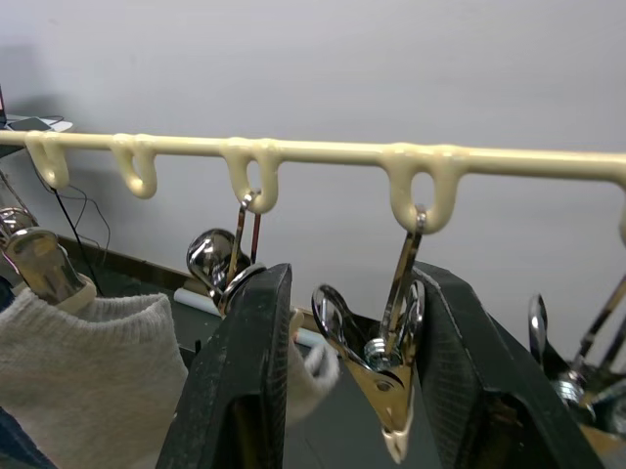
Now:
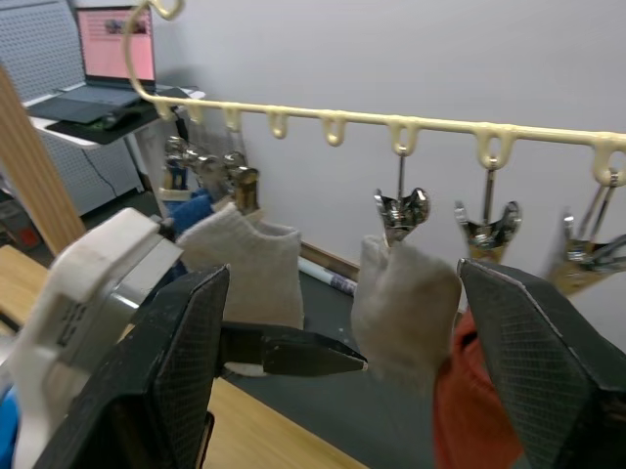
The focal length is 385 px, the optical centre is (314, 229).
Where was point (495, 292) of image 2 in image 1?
on the gripper
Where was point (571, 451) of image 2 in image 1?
on the gripper
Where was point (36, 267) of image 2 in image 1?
out of view
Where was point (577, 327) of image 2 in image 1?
on the gripper
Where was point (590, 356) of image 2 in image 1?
on the gripper
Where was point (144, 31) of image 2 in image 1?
out of view
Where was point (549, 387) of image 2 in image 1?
on the gripper
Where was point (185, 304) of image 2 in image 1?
on the gripper
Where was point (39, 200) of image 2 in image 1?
out of view
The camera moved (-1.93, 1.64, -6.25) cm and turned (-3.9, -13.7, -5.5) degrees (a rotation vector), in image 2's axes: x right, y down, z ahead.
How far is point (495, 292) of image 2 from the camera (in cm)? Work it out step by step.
Match in image 1: it moves with the camera, so can't triangulate
Depth ≈ 8.7 cm
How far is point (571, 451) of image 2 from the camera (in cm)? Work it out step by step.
Match in image 1: it moves with the camera, so can't triangulate
Depth ≈ 6.3 cm
